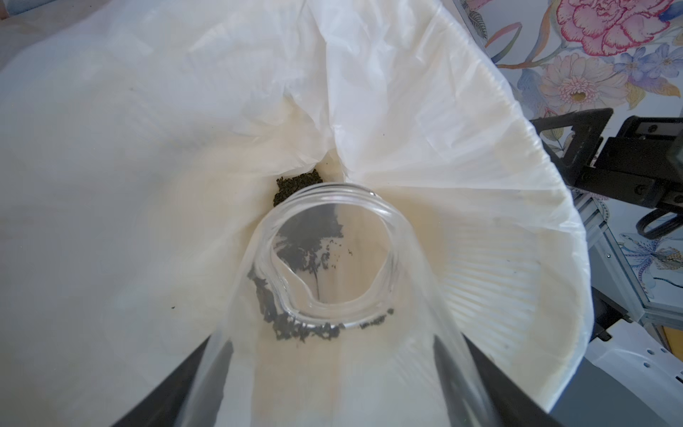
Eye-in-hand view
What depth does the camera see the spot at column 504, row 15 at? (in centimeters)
Along the camera's viewing axis, the spot at column 504, row 15 is 51 cm out.
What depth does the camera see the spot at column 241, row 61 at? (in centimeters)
Along the camera's viewing axis, the spot at column 241, row 61 is 10 cm out.
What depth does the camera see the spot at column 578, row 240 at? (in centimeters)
Along the camera's viewing axis, the spot at column 578, row 240 is 10 cm out.
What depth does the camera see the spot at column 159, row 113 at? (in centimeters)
Along the camera's viewing axis, the spot at column 159, row 113 is 10 cm out.
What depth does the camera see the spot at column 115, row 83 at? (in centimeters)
Along the camera's viewing axis, the spot at column 115, row 83 is 8 cm out.
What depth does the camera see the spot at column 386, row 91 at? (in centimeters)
Along the camera's viewing axis, the spot at column 386, row 91 is 12 cm out.
